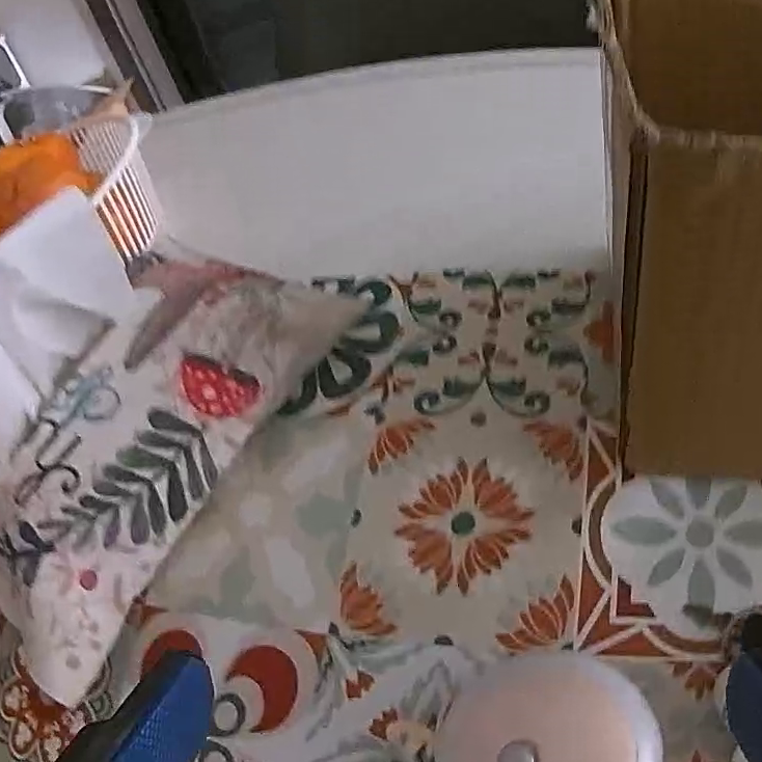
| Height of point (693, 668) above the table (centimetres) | 0.0 |
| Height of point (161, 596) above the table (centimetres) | 0.0 |
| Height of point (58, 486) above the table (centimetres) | 6.4 |
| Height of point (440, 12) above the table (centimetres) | 2.8 |
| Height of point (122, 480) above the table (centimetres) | 5.0 |
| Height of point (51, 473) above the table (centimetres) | 6.7 |
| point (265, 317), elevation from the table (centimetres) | 4.7 |
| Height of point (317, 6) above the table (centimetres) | 5.3 |
